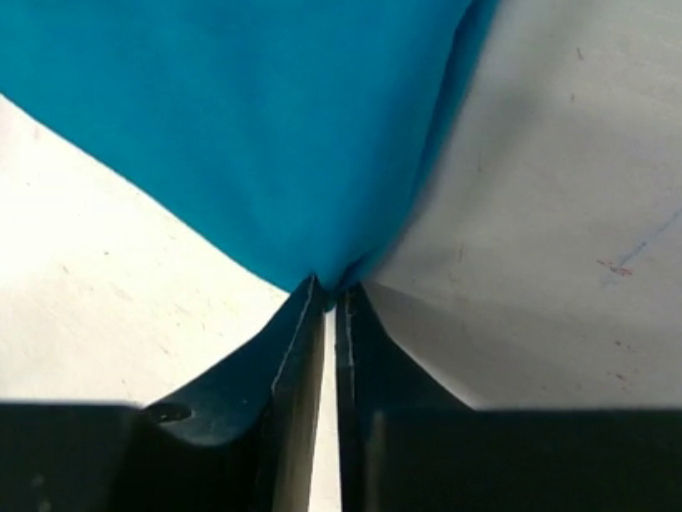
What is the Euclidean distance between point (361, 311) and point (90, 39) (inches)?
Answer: 4.1
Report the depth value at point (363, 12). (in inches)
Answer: 4.4
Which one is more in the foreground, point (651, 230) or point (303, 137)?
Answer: point (651, 230)
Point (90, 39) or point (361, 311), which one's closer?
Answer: point (361, 311)
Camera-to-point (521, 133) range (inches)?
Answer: 4.1
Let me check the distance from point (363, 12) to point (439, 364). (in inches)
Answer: 2.9
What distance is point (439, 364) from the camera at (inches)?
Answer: 5.5
